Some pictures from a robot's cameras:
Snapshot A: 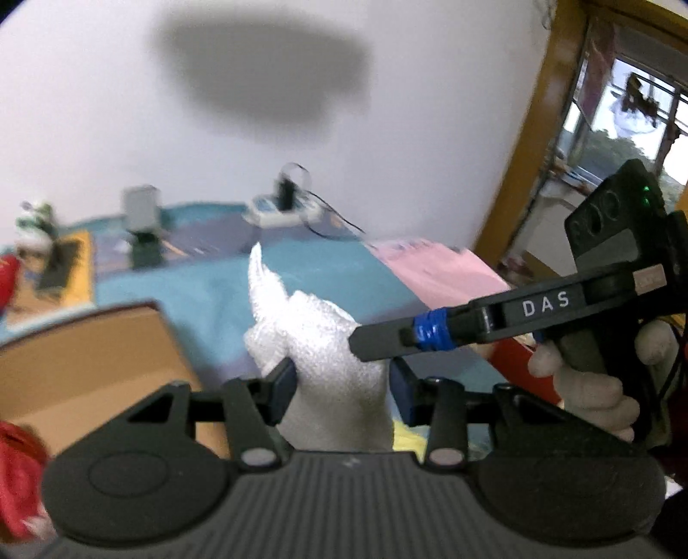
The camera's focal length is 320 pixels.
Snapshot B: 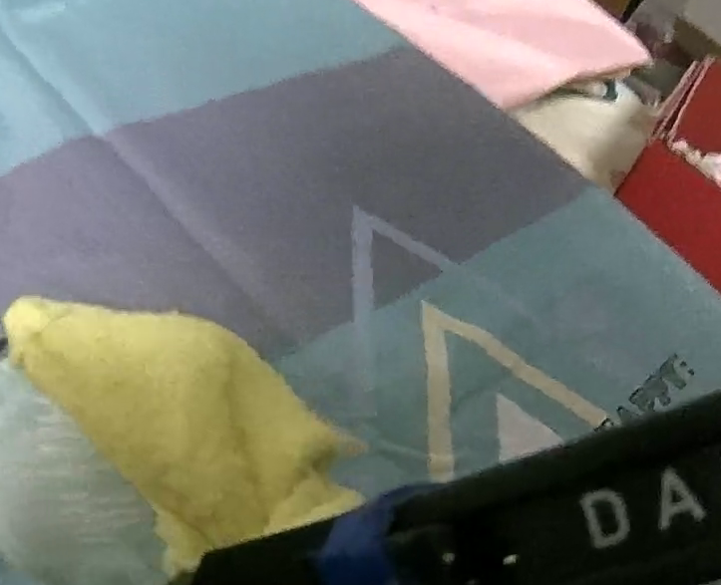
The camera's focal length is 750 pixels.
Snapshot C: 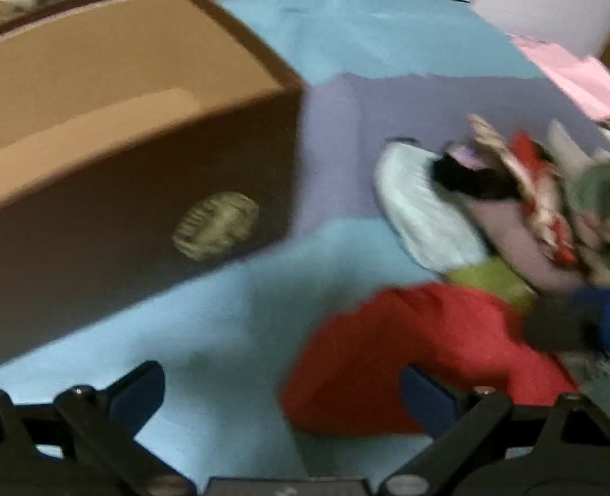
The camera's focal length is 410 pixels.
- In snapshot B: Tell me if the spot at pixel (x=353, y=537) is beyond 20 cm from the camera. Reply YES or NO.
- NO.
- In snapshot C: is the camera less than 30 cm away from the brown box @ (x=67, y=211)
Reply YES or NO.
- YES.
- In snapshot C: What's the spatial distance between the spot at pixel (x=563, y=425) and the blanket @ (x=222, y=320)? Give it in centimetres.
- Approx. 18.6 cm.
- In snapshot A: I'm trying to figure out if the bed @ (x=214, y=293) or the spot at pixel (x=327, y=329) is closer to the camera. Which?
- The spot at pixel (x=327, y=329).
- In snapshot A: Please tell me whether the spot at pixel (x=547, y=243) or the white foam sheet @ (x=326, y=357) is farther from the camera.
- The spot at pixel (x=547, y=243).
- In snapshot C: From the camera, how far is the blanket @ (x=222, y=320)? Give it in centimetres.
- Approx. 22.4 cm.
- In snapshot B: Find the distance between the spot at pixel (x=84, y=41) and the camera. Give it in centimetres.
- Approx. 41.2 cm.
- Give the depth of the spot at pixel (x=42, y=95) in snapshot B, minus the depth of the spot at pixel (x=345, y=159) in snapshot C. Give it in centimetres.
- 6.3 cm.
